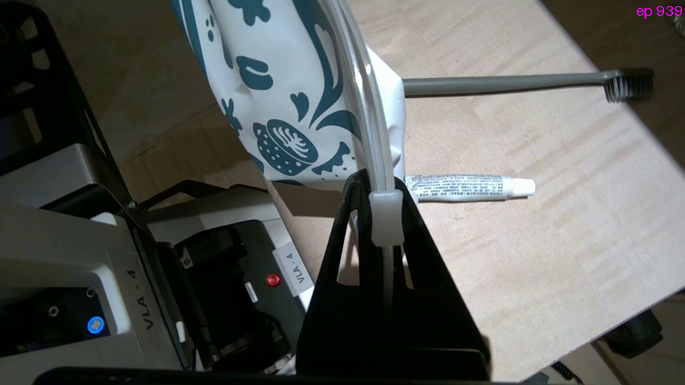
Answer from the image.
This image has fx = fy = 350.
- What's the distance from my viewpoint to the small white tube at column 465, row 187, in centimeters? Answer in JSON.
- {"result_cm": 18.9}
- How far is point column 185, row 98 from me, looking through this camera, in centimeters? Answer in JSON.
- {"result_cm": 117.8}
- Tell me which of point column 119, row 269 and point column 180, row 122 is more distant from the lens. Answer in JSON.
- {"result": "point column 180, row 122"}
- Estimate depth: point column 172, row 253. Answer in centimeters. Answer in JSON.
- {"result_cm": 46.0}
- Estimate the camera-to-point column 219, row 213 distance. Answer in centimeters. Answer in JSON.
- {"result_cm": 76.9}
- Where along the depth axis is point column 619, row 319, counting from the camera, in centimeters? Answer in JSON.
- {"result_cm": 17.3}
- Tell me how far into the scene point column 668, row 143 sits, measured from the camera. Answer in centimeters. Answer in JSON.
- {"result_cm": 19.6}
